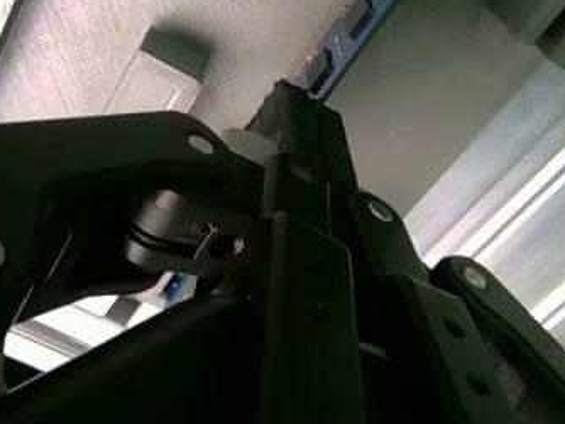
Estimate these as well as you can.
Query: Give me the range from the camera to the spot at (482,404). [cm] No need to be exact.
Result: 8 cm.
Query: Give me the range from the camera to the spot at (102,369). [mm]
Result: 72 mm.
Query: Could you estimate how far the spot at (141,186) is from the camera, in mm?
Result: 103 mm.
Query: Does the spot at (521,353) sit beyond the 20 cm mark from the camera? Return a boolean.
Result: False
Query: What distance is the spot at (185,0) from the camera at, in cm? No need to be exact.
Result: 16 cm.
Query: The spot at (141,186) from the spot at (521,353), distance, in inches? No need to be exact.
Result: 3 in.
